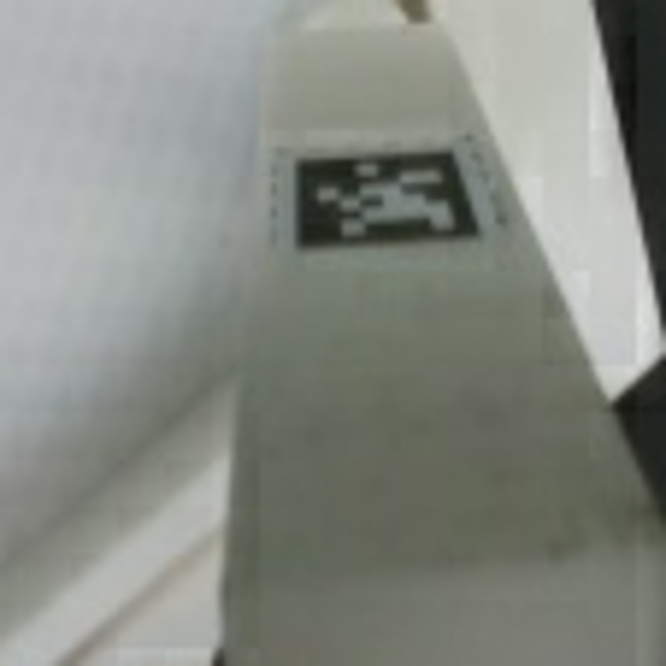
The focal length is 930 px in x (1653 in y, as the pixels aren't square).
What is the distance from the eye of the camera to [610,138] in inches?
6.86

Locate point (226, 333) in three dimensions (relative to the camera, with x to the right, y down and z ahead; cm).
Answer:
(-2.3, 0.0, 20.6)

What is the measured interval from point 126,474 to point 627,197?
11.1 cm

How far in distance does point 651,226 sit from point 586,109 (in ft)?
0.141

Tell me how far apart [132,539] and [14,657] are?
0.027 meters

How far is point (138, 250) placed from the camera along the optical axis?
0.201 m

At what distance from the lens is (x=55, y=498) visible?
210 millimetres

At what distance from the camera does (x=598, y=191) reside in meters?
0.176

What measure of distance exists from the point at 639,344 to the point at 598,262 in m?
0.013

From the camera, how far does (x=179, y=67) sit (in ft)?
0.640

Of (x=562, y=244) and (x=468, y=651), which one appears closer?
(x=468, y=651)

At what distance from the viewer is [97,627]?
187 millimetres

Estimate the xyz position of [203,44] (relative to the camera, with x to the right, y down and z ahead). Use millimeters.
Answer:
(-27, -34, 194)

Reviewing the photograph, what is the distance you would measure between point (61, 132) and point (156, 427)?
1.63 inches

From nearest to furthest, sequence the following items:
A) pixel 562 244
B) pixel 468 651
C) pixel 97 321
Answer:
pixel 468 651 < pixel 562 244 < pixel 97 321

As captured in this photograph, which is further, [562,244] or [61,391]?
[61,391]

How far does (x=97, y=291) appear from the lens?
0.664 ft

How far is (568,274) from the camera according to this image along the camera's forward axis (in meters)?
0.179

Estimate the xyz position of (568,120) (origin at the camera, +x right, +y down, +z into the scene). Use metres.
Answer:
(0.044, -0.023, 0.173)

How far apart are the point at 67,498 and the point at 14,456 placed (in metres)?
0.012

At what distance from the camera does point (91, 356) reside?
0.205m

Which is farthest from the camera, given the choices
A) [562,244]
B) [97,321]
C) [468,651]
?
[97,321]
